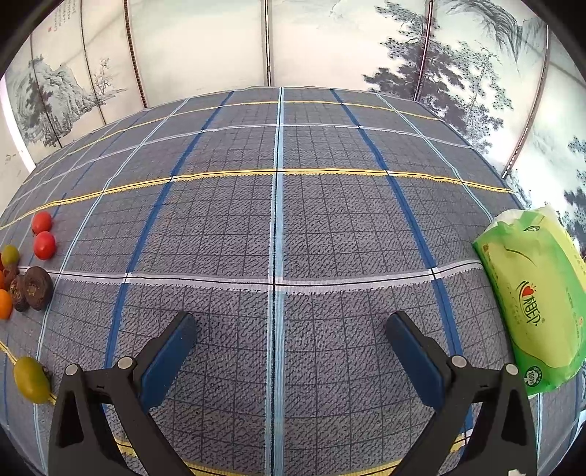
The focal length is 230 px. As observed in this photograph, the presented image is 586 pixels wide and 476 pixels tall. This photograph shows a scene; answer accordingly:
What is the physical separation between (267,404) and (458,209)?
0.225 m

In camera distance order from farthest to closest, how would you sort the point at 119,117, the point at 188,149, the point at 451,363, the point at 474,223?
the point at 119,117, the point at 188,149, the point at 474,223, the point at 451,363

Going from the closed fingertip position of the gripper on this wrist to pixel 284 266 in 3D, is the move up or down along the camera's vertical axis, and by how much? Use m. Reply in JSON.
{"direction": "up", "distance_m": 0.026}

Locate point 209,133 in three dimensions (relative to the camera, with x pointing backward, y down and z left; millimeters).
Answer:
(-254, -154, 108)

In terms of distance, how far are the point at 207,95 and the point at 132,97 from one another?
0.596 metres

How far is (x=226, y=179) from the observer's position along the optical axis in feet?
0.622

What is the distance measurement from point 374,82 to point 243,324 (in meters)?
0.762

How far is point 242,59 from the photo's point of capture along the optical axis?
533 mm

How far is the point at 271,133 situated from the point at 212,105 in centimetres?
19.5

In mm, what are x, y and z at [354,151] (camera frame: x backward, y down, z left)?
(-221, -106, -67)

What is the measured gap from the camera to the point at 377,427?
82 millimetres

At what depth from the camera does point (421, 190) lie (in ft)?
0.612

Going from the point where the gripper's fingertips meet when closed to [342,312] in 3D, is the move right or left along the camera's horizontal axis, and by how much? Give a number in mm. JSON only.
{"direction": "right", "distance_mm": 28}

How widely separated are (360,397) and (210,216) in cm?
15.5

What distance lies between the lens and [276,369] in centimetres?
10.2

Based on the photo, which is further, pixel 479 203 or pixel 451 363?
pixel 479 203

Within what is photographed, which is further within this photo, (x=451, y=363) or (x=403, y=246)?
(x=403, y=246)

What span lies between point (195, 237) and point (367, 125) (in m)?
0.266

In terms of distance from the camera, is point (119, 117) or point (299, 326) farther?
point (119, 117)

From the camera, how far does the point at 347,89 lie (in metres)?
0.392

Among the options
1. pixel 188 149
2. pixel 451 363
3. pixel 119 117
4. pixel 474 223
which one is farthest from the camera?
pixel 119 117

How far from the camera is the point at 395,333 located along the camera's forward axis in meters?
0.100

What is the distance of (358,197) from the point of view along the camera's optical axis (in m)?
0.176

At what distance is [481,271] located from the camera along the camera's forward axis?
0.133 m

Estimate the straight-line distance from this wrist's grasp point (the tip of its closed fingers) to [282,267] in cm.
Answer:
2.8

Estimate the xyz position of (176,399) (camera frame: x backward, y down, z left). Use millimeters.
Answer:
(-89, 79, 61)

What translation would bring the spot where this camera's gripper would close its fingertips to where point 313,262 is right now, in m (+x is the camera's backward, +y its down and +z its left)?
(-0.010, -0.029, -0.012)
